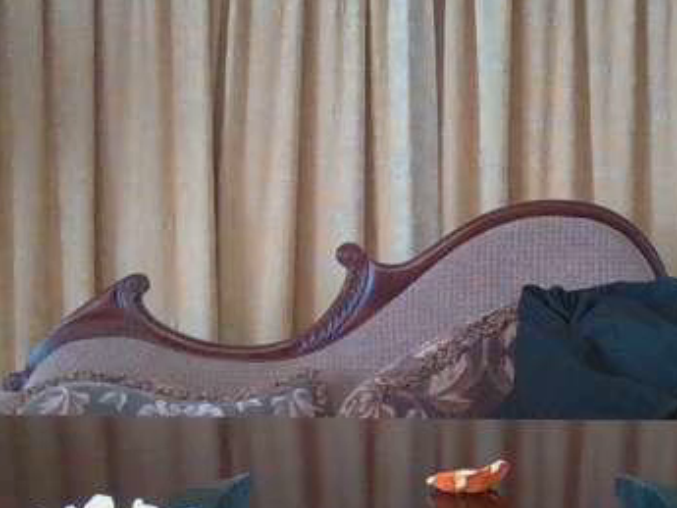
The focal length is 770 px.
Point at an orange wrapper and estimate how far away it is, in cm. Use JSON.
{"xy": [466, 479], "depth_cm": 54.5}
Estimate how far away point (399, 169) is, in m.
2.361
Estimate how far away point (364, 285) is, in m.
1.938
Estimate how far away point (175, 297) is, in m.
2.450
